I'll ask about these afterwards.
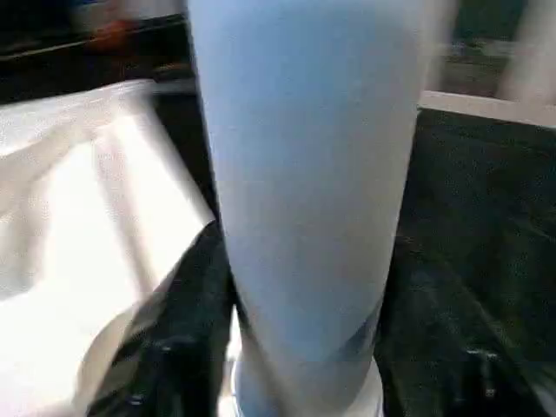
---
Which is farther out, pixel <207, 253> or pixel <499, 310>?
Pixel <499, 310>

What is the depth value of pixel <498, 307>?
Roughly 18.6 centimeters

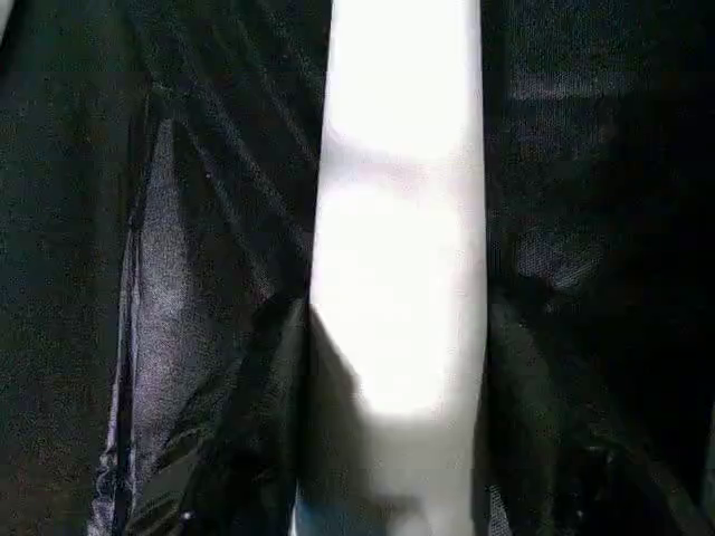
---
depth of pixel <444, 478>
Roughly 8.6 centimeters

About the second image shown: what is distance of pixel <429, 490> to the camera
Roughly 8.5 centimeters

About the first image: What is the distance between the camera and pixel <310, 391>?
Roughly 8.9 centimeters

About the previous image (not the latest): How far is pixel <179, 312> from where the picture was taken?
Roughly 6.2 centimeters

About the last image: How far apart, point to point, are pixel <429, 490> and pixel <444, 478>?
Roughly 0.4 centimeters

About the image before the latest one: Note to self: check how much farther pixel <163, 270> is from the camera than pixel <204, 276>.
Roughly 13.5 centimeters

